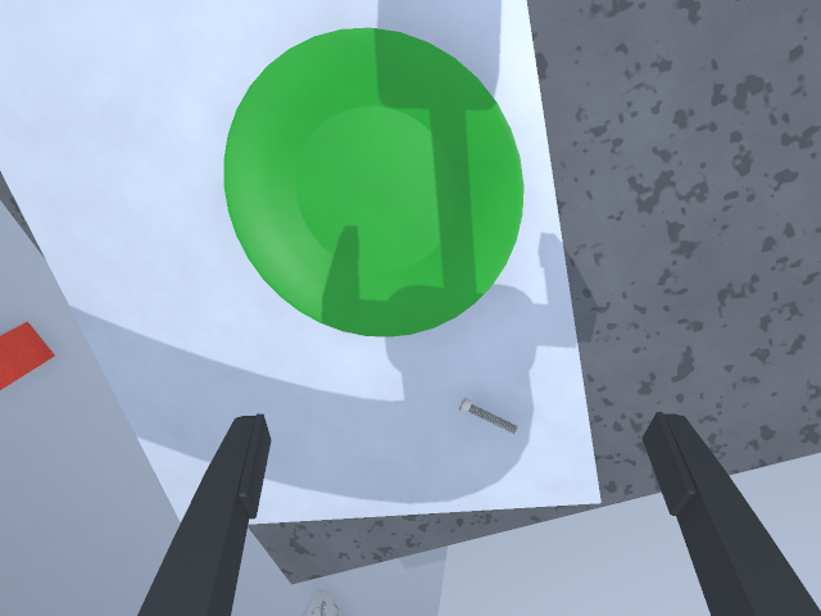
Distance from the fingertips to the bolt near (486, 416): 22.9 centimetres.
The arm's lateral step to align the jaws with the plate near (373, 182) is 2.9 centimetres left.
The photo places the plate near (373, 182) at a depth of 30.3 centimetres.
